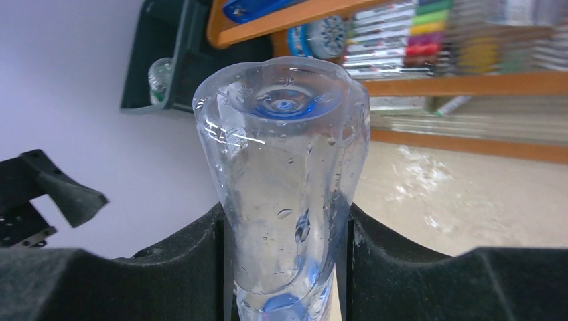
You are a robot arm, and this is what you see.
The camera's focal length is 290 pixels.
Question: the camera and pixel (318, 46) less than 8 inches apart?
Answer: no

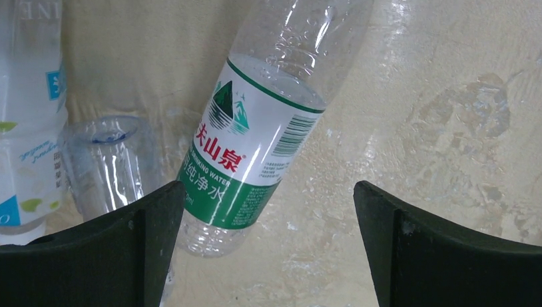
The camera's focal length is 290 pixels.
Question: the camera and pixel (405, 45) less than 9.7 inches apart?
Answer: yes

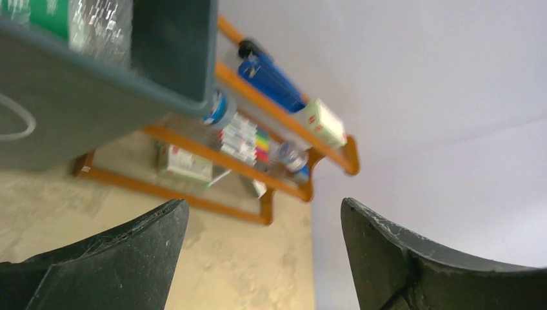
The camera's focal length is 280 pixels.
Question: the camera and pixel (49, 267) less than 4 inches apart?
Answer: yes

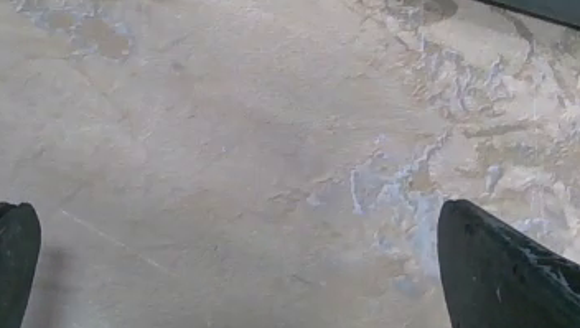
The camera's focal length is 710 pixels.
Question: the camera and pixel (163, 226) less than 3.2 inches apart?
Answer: no

